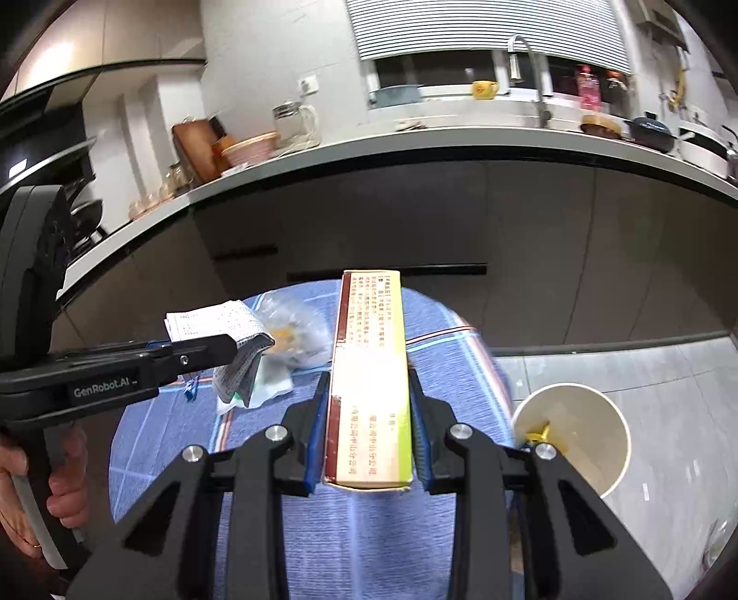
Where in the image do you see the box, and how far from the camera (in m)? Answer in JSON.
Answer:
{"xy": [369, 369], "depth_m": 0.112}

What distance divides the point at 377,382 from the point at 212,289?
114.2 cm

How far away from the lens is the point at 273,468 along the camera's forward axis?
0.066 metres

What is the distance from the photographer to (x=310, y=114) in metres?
0.980

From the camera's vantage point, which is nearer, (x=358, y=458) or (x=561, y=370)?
(x=358, y=458)

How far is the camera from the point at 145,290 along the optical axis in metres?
0.720

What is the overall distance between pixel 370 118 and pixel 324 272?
774mm

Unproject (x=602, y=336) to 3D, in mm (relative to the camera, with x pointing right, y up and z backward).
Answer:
(896, -115, -823)

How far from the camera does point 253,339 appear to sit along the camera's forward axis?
180mm

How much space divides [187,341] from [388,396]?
0.115 metres

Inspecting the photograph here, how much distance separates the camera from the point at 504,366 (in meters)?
0.968

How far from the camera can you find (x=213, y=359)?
0.144 meters

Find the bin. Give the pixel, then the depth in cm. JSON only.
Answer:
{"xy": [600, 406], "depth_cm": 30.4}

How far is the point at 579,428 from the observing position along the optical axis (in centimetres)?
34.6

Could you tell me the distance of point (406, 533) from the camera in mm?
170

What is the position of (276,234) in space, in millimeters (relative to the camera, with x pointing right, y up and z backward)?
(-317, 243, -890)

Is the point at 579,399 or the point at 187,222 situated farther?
the point at 187,222

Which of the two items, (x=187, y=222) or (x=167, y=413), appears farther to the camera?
(x=187, y=222)

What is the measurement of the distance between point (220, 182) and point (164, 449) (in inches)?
33.72
